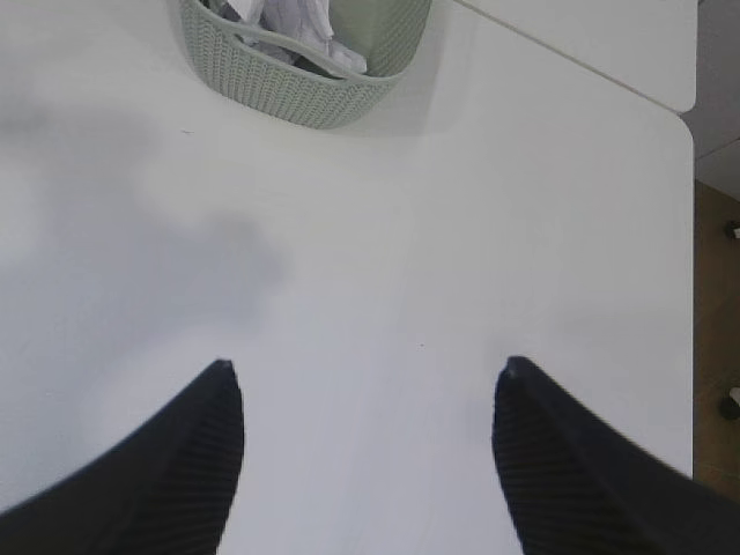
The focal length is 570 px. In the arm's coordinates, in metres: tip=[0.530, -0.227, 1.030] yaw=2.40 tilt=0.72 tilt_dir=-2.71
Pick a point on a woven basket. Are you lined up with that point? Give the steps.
Woven basket: at (303, 93)
Spot straight below the gripper: (228, 385)
Error right in the picture ≈ 0.035 m
Error up in the picture ≈ 0.182 m
Picture right, in the arm's axes = (cos(yaw), sin(yaw)) = (cos(2.40), sin(2.40)) = (-0.737, 0.675)
Picture up, in the arm's axes = (-sin(yaw), cos(yaw)) = (-0.675, -0.737)
Move = error right * picture right + error up * picture up = 0.035 * (-0.737, 0.675) + 0.182 * (-0.675, -0.737) = (-0.149, -0.111) m
Target = tip + move = (0.530, -0.227) + (-0.149, -0.111) = (0.381, -0.338) m
Length of the move = sqrt((-0.149)^2 + (-0.111)^2) = 0.186 m
Lined up (within 0.02 m)? 0.186 >= 0.02, so no
